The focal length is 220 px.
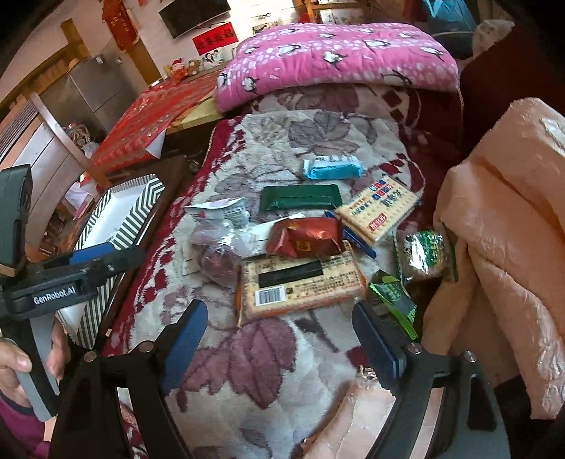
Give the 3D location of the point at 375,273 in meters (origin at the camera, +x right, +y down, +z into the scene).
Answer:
(0.096, 0.030, 0.201)

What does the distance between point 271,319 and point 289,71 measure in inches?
16.50

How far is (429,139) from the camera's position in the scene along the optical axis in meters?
0.28

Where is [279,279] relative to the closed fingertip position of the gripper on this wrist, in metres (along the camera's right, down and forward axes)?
(-0.001, -0.003, 0.067)

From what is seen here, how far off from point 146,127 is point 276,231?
91.5 centimetres

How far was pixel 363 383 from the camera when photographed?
0.14 metres

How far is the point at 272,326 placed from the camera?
0.20 metres

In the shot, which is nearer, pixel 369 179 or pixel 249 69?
pixel 369 179

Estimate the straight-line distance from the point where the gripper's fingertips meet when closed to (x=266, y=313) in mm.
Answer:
64

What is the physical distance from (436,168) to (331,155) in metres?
0.18

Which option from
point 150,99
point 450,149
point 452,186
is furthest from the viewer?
point 150,99

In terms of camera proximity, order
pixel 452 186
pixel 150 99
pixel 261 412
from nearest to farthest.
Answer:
1. pixel 261 412
2. pixel 452 186
3. pixel 150 99

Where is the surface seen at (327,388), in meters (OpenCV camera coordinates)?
(0.043, 0.130, 0.161)

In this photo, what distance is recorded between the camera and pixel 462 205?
15.3 cm

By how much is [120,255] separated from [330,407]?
221 millimetres

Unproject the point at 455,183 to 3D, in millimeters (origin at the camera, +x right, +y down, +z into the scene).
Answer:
(194, -66, 174)

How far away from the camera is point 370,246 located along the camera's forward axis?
199mm

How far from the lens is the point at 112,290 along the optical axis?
0.27 meters

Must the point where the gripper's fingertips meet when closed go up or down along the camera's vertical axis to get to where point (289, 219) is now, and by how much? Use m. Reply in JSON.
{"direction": "up", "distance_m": 0.058}

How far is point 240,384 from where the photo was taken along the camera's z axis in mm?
172

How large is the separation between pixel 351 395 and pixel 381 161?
12.42 inches

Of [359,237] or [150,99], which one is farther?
[150,99]

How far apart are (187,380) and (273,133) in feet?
1.34

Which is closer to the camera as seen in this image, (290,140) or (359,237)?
(359,237)

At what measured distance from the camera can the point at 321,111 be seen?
0.34 metres

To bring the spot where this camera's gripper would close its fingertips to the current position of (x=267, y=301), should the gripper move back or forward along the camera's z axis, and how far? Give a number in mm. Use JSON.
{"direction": "forward", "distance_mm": 58}

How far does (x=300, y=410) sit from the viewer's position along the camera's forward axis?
15.3 cm
